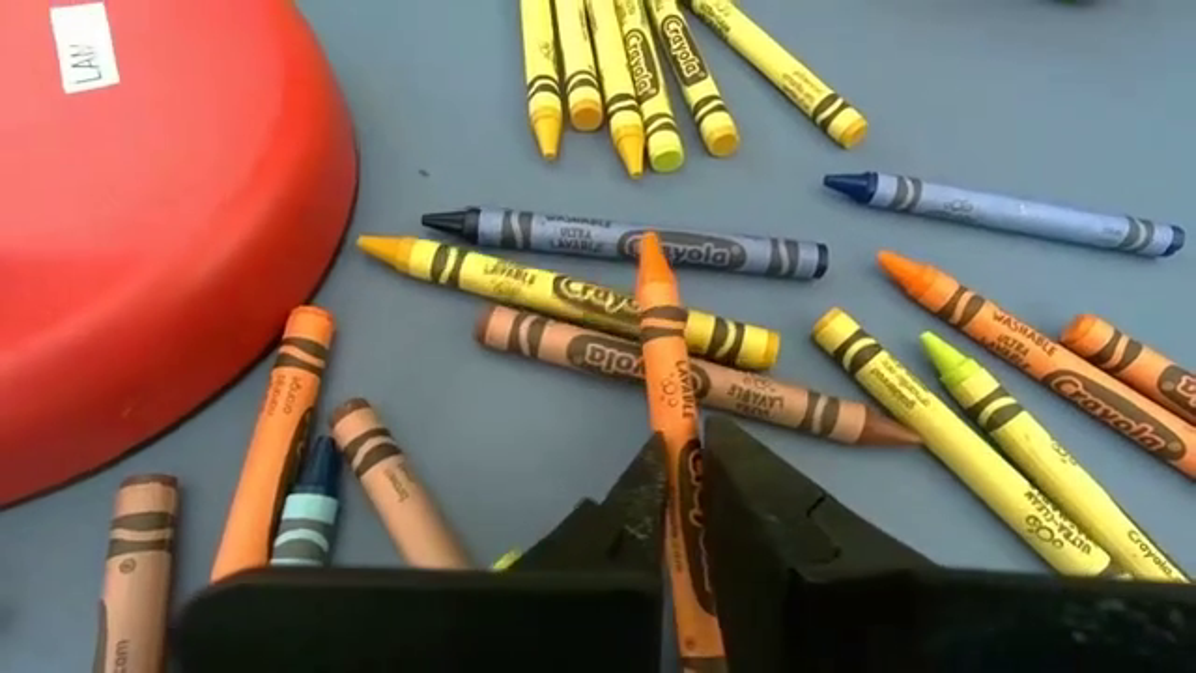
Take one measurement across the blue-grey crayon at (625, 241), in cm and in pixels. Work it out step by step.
Real size ≈ 9.2 cm
Endpoints: (423, 220), (826, 262)
Size in pixels = sqrt((826 - 423)^2 + (262 - 220)^2) = 405 px
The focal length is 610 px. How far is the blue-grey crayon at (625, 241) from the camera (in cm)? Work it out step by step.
Distance from the camera = focal length * real size / size in pixels = 610 * 9.2 / 405 = 13.9 cm
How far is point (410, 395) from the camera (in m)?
0.120
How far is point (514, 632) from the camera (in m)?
0.036
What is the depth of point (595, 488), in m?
0.115
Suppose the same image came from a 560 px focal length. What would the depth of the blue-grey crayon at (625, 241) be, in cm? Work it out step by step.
Distance from the camera = focal length * real size / size in pixels = 560 * 9.2 / 405 = 12.7 cm
